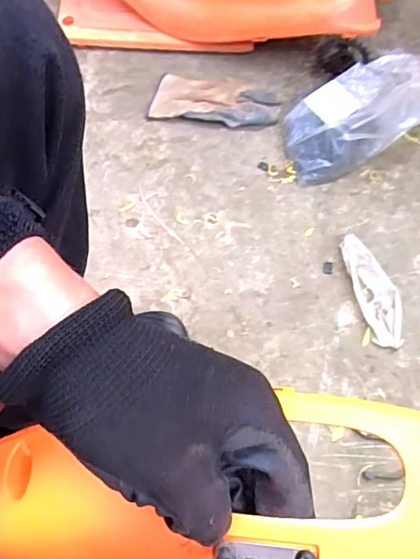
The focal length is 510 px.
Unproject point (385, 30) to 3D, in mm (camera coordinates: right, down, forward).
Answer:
(301, -424, 930)

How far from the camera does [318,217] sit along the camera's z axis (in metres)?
0.749

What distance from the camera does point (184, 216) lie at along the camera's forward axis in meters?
0.744

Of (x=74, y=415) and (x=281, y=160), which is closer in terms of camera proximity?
(x=74, y=415)

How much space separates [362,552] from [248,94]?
0.739 meters

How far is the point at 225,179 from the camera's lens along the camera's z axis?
783 millimetres

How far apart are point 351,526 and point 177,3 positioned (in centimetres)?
84.8

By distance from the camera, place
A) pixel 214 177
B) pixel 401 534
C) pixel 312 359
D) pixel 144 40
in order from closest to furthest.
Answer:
pixel 401 534
pixel 312 359
pixel 214 177
pixel 144 40

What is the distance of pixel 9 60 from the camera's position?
243 millimetres

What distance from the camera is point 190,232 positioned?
73.8 centimetres

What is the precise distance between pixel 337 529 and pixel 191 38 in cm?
83.5

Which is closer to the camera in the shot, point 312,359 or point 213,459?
point 213,459

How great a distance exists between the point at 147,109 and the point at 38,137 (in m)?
0.597

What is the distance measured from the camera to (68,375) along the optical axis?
0.168 meters

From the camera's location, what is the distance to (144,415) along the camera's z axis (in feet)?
0.548

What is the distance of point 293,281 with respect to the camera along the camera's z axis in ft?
2.304

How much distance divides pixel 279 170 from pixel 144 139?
21.5 cm

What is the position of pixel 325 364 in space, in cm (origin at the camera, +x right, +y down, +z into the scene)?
(14.7, 11.0, 64.5)

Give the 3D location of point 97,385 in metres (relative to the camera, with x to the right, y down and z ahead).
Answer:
(-0.038, 0.036, 0.167)

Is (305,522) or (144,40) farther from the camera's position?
(144,40)

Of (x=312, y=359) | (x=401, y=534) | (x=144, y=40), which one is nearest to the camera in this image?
(x=401, y=534)

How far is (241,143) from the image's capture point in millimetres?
808

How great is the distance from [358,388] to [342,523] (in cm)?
44.4
